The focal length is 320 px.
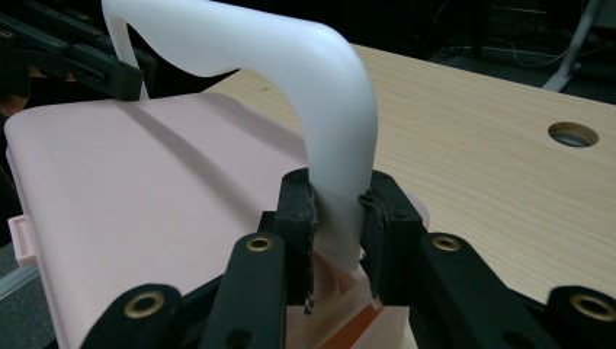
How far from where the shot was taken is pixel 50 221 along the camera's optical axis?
110mm

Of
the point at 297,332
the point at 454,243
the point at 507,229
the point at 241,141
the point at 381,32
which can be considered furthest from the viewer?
the point at 381,32

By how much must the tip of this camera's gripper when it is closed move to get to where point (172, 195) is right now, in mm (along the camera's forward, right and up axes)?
(24, -67, -3)

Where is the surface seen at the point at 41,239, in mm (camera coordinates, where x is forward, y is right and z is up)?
(103, -87, -21)

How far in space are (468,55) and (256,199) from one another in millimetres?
1931

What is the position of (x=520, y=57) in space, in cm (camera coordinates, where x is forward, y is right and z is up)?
(161.6, 110.0, 60.0)

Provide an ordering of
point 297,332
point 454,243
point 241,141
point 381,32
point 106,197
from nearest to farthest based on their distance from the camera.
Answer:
point 454,243 → point 297,332 → point 106,197 → point 241,141 → point 381,32

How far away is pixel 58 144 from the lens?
0.560 ft

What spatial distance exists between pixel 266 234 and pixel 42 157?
0.515ft

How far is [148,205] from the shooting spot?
0.128 metres

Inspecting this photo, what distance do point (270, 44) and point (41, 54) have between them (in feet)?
0.617

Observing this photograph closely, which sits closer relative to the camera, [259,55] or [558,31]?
[259,55]

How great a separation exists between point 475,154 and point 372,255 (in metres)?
0.357

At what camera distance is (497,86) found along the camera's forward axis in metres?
0.473

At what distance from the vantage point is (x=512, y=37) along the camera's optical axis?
174.5cm

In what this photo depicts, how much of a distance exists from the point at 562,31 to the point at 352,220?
2.158 m

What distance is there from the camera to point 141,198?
133mm

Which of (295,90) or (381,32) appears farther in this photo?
(381,32)

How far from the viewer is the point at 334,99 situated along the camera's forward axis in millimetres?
77

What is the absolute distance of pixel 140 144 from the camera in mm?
175

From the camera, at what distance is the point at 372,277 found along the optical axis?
0.083 metres

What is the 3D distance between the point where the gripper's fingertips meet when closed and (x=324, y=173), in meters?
0.026

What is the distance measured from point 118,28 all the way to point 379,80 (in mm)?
424

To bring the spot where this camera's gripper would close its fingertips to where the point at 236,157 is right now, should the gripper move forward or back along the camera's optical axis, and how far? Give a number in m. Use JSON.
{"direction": "forward", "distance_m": 0.056}

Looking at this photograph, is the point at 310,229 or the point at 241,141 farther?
the point at 241,141

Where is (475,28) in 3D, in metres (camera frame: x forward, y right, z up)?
(1.480, 0.794, 0.687)

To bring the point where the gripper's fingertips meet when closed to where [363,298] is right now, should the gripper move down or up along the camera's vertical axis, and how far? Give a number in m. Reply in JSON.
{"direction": "down", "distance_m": 0.041}
